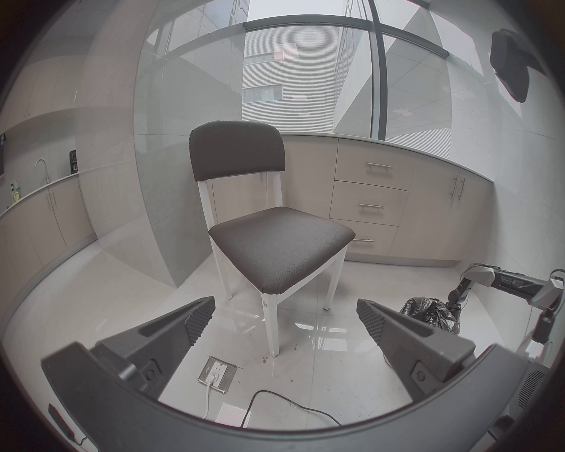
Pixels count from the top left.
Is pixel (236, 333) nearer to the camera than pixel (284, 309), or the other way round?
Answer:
Pixel (236, 333)
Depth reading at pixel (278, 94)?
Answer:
106.4 centimeters
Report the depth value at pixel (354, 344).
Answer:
51.3 centimeters
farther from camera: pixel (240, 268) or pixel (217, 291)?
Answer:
Pixel (217, 291)
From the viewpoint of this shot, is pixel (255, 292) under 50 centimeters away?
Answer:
No
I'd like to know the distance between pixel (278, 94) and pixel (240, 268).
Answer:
143.7 centimeters
